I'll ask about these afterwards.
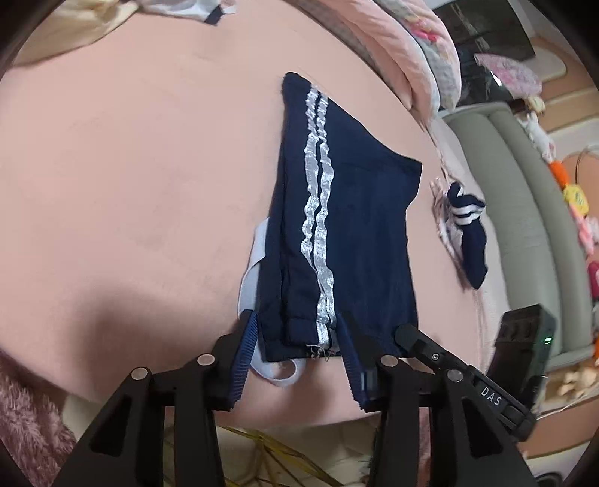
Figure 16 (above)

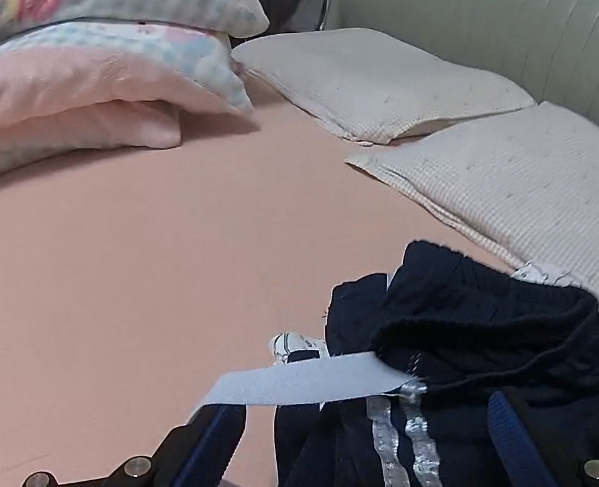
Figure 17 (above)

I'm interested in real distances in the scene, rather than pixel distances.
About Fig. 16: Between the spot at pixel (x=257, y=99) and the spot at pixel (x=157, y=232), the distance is 146 mm.
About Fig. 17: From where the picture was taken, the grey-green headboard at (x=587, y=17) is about 449 mm away.
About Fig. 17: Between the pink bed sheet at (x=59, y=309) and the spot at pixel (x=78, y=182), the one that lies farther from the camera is the spot at pixel (x=78, y=182).
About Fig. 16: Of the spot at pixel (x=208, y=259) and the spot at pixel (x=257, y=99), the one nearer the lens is the spot at pixel (x=208, y=259).
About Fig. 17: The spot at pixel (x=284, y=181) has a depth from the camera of 428 mm.
